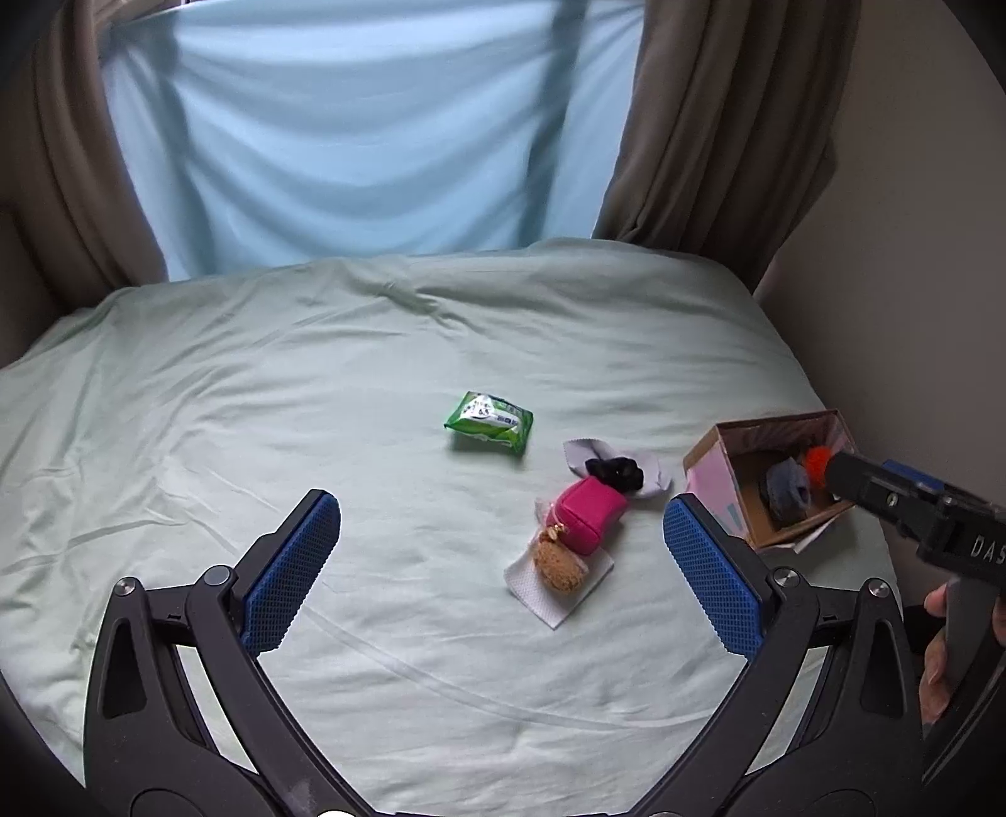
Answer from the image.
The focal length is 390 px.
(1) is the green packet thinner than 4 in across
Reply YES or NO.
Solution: YES
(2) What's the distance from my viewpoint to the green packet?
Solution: 19.0 in
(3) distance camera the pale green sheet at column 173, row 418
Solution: 17.4 in
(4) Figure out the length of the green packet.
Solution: 3.9 in
